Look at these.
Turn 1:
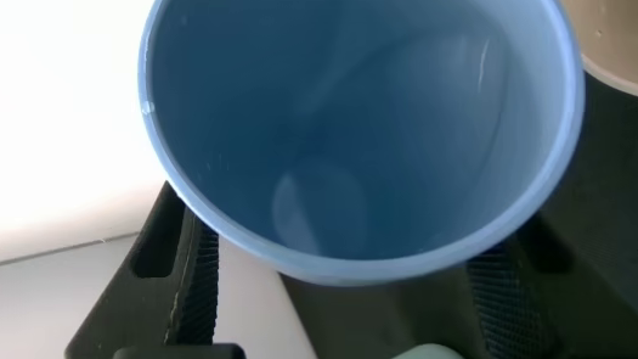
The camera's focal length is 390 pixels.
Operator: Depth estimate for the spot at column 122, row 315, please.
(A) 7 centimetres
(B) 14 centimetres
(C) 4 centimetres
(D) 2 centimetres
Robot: (A) 7 centimetres
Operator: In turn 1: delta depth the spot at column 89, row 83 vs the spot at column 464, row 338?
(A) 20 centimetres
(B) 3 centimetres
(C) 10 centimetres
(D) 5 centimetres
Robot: (C) 10 centimetres
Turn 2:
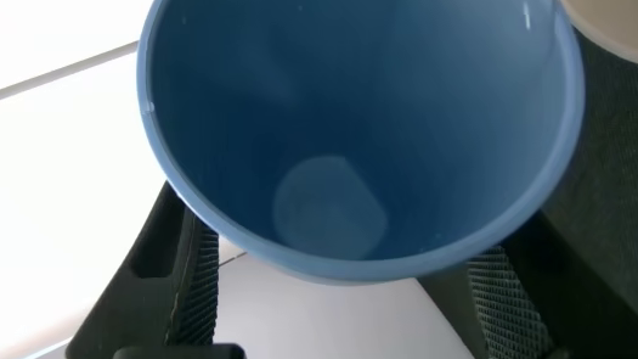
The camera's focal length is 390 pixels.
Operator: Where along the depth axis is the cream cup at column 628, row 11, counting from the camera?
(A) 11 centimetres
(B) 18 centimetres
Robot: (A) 11 centimetres
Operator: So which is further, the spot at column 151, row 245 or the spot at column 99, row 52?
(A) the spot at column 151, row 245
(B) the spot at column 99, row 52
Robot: (B) the spot at column 99, row 52
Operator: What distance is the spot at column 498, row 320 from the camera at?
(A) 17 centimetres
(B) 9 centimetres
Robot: (B) 9 centimetres
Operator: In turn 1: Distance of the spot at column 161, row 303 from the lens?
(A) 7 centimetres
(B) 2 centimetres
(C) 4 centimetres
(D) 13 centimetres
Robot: (A) 7 centimetres
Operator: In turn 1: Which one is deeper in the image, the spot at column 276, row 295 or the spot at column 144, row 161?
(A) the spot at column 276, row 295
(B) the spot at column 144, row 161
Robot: (A) the spot at column 276, row 295
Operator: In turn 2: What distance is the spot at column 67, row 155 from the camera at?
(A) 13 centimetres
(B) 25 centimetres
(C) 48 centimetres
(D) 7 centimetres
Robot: (C) 48 centimetres
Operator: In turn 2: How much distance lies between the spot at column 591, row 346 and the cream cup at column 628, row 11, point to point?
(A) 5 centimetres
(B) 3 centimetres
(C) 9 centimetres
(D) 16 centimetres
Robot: (C) 9 centimetres
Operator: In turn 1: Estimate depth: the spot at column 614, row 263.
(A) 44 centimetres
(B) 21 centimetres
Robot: (B) 21 centimetres
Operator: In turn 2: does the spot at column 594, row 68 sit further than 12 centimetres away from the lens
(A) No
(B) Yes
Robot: (B) Yes
